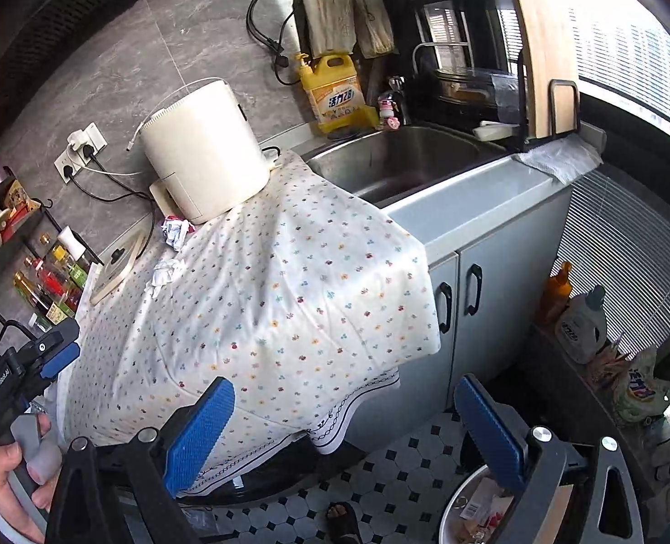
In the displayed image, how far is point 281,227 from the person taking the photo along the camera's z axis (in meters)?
0.390

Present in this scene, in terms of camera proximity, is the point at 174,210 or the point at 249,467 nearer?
the point at 249,467

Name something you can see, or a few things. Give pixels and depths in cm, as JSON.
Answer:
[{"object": "sink", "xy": [412, 158], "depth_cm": 63.6}, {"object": "tiled floor", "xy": [389, 485], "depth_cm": 80.9}]

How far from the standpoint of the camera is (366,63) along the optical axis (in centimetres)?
60.9

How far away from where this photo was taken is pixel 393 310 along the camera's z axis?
1.071 feet

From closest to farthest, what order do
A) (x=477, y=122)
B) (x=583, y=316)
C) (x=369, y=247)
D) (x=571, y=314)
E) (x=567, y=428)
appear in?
1. (x=369, y=247)
2. (x=477, y=122)
3. (x=583, y=316)
4. (x=571, y=314)
5. (x=567, y=428)

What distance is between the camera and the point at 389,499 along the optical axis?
0.769 meters

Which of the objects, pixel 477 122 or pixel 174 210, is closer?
pixel 477 122

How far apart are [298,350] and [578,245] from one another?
0.729m

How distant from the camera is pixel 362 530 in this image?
0.701m

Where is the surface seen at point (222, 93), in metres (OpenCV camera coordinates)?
(-0.206, -0.334, 0.409)

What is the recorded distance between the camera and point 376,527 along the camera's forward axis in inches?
27.43

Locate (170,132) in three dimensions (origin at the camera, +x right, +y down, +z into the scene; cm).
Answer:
(-29.2, -25.5, 39.3)

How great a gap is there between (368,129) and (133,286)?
65.8 cm

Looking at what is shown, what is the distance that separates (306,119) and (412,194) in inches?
19.87

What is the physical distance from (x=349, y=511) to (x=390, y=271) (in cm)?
99.2

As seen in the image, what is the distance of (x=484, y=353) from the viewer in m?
0.650

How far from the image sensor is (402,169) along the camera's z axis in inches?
26.31
